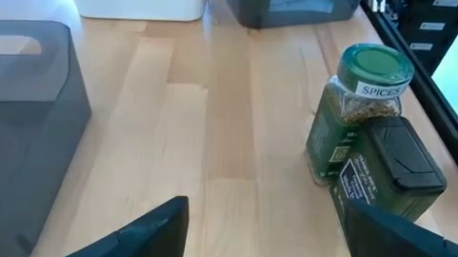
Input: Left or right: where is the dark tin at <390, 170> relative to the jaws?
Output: right
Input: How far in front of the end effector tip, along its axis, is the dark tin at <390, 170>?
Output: 0.065 m
